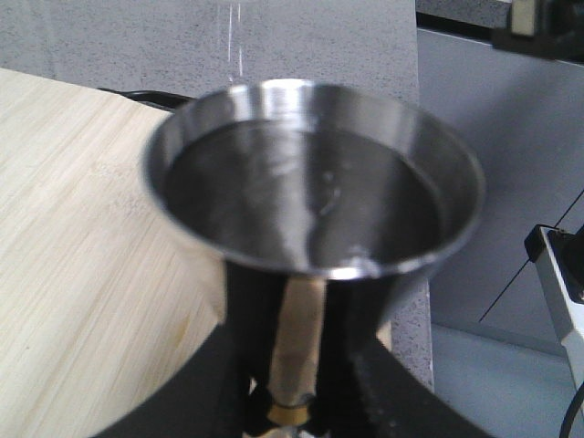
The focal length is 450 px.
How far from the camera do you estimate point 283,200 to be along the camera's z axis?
10.3 cm

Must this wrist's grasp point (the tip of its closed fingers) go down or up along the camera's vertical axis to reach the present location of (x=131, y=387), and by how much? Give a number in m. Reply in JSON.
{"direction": "down", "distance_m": 0.032}

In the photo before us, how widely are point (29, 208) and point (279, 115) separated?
16.4 cm

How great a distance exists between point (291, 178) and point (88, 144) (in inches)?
7.31

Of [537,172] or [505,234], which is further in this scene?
[505,234]

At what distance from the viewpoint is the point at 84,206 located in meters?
0.215

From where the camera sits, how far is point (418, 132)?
0.288ft

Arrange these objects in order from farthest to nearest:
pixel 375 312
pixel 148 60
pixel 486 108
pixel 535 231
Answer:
pixel 486 108 → pixel 535 231 → pixel 148 60 → pixel 375 312

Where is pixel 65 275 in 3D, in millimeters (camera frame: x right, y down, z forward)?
(-94, 31, 187)

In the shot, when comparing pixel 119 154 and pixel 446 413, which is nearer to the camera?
pixel 446 413

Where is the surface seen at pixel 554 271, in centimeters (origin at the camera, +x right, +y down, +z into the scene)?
(22.6, 6.1, 39.3)

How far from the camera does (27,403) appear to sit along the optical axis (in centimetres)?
15.0

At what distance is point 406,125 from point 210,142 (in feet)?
0.131

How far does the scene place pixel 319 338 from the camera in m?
0.069

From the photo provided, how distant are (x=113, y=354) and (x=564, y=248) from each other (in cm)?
39.8

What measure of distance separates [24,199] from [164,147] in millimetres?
167

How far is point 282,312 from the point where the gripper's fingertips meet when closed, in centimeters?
5.6

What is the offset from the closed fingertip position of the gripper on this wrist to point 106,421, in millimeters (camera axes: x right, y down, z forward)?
(-61, 39, 33)

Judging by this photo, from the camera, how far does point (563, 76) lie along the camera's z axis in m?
0.688

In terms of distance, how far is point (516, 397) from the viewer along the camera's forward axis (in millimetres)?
1083

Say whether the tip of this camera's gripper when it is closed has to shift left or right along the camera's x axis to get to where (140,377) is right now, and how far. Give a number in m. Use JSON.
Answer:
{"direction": "left", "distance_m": 0.054}

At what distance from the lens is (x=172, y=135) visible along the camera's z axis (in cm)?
8.3

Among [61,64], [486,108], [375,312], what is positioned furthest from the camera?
[486,108]

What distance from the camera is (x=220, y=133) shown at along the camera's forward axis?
9.4cm

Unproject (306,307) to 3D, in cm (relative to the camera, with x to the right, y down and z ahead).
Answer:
(0.2, 1.4, 6.1)

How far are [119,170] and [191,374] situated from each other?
0.598 ft

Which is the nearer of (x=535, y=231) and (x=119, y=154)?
(x=119, y=154)
